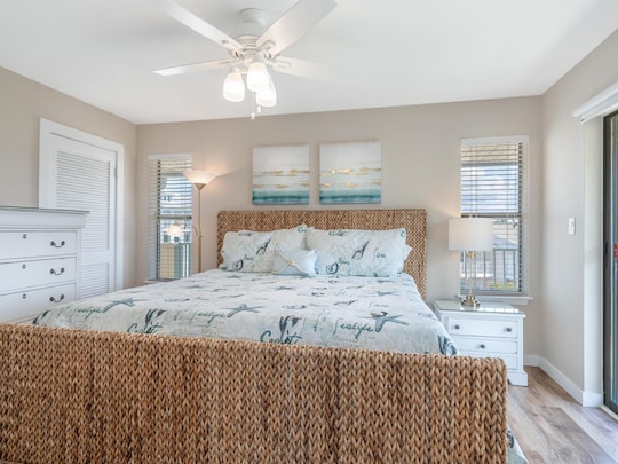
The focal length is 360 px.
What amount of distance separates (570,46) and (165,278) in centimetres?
419

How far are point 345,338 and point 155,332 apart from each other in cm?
87

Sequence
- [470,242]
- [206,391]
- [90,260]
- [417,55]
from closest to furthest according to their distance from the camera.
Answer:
[206,391], [417,55], [470,242], [90,260]

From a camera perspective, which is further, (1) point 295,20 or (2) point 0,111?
(2) point 0,111

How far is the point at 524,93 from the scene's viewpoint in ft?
10.6

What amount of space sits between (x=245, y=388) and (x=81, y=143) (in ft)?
10.4

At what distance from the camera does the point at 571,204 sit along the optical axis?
2.74 metres

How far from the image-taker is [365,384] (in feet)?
4.37

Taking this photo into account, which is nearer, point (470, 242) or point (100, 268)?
point (470, 242)

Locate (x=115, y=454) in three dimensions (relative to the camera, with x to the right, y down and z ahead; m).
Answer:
(-0.80, 0.92, 1.48)

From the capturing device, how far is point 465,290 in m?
3.47

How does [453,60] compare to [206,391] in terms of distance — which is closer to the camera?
[206,391]

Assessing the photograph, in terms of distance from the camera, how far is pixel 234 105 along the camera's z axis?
3507 millimetres

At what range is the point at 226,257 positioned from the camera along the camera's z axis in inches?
131

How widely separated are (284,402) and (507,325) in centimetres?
228

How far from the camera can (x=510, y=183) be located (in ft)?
11.3

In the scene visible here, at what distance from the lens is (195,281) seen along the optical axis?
8.49 feet

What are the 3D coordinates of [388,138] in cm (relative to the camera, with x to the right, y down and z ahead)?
(79, -93, 358)

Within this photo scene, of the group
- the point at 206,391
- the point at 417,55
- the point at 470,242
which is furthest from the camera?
the point at 470,242

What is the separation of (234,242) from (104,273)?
1548 millimetres

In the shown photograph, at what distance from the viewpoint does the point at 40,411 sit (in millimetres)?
1536

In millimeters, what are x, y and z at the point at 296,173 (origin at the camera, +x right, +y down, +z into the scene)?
(-129, -611, 3752)

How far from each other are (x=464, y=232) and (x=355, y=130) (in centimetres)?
145
